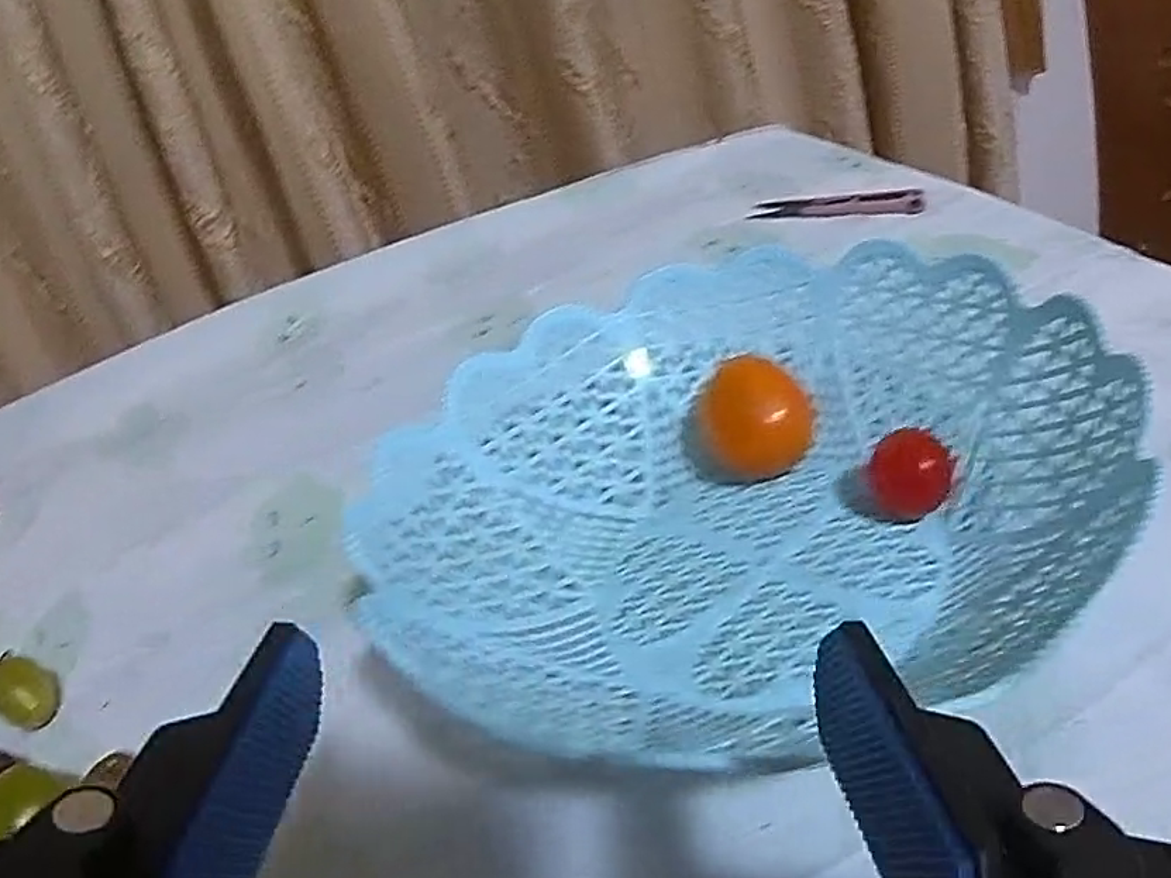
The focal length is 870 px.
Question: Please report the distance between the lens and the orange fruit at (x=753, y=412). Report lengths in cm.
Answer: 26.5

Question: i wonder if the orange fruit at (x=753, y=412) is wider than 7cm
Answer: no

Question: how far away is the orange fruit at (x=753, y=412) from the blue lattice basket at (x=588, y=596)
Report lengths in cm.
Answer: 7.6

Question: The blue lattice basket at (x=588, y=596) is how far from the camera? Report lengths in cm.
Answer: 25.3

